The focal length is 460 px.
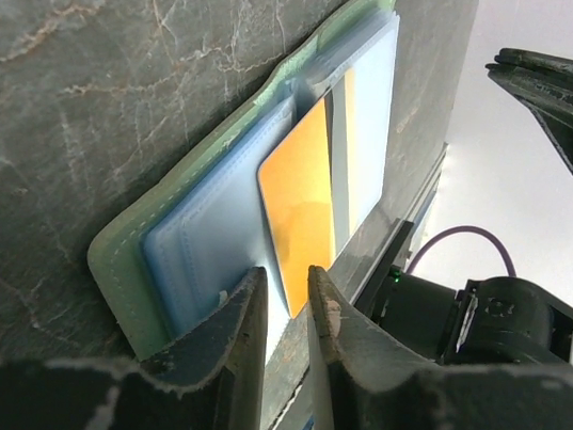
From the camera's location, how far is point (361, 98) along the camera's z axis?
0.574 ft

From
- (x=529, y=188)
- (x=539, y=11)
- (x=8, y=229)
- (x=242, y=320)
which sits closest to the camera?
(x=8, y=229)

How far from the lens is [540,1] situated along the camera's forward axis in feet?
1.662

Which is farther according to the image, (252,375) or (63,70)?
(252,375)

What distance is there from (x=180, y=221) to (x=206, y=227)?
0.034 ft

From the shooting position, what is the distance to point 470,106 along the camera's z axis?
586 mm

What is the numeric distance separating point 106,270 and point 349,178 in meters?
0.122

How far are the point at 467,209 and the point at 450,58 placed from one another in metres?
0.291

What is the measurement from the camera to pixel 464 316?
1.196ft

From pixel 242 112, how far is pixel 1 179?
64 millimetres

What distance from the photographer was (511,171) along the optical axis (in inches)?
23.89

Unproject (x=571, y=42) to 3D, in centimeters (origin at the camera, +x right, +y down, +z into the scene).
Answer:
(31.9, -19.4, 51.1)

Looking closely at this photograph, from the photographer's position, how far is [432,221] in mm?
694

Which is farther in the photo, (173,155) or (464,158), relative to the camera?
(464,158)

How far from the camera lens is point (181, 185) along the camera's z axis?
104 mm

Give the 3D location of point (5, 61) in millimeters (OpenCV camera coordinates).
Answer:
(-39, -22, 65)

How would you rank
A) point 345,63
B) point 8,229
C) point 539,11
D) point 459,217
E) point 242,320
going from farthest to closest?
point 459,217 → point 539,11 → point 345,63 → point 242,320 → point 8,229

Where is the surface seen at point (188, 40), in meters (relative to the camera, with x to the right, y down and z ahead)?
(-0.021, -0.037, 0.098)

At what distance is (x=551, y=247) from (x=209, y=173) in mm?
643

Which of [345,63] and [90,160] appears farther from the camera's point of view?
[345,63]

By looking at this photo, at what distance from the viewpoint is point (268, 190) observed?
13.4 cm

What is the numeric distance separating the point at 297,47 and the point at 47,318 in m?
0.104

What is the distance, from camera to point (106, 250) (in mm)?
88
